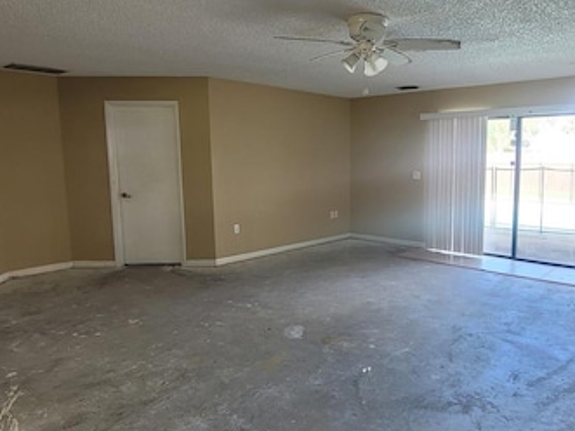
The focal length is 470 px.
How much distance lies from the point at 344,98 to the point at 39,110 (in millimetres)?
3905

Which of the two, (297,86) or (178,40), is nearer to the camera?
(178,40)

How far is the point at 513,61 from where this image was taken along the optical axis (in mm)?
4113

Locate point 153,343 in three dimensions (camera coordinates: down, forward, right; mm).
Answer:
(902, 3487, -918)

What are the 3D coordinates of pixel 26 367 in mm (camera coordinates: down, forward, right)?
(956, 3216, -1607)

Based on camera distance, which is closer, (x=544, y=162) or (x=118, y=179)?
(x=118, y=179)

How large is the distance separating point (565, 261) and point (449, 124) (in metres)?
2.21

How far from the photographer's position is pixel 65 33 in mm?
3575

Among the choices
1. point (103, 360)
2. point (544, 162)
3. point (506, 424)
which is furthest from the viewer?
point (544, 162)

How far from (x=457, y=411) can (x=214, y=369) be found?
1493 millimetres

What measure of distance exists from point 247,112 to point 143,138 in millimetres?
1236

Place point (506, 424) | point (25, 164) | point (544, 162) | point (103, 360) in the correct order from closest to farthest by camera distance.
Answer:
point (506, 424) < point (103, 360) < point (25, 164) < point (544, 162)

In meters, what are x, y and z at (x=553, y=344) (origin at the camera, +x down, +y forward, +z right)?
(0.89, 3.02, 1.83)

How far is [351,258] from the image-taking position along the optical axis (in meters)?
5.99

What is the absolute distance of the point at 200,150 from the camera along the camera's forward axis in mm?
5598

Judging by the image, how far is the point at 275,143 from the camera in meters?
6.31

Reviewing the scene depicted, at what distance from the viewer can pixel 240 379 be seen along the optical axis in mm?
2866

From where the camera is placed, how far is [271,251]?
252 inches

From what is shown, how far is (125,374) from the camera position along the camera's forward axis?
9.94 ft

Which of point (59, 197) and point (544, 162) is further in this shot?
point (544, 162)

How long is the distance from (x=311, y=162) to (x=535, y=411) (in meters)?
4.94

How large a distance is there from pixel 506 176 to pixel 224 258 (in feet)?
12.7

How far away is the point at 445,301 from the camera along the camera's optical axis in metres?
4.07
